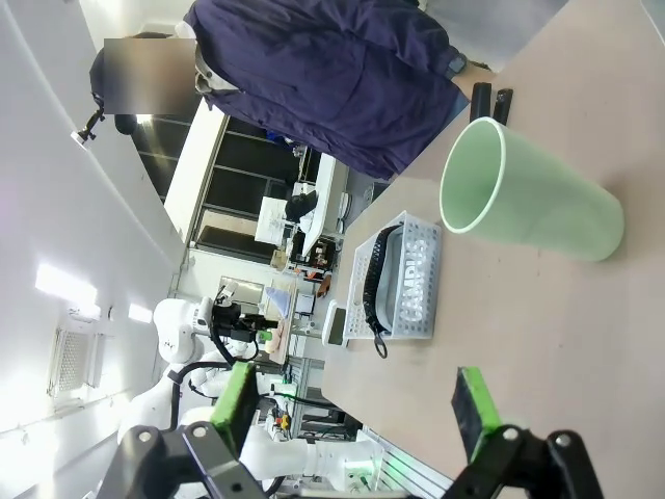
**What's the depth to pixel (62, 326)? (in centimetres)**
Around 238.0 cm.

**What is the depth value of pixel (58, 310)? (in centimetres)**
Around 232.0 cm.

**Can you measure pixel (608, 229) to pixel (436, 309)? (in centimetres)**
Around 35.9 cm.

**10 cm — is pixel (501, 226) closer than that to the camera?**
Nope.

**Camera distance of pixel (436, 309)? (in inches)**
Around 23.3 in.

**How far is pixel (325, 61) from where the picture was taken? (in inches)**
Around 26.0 in.

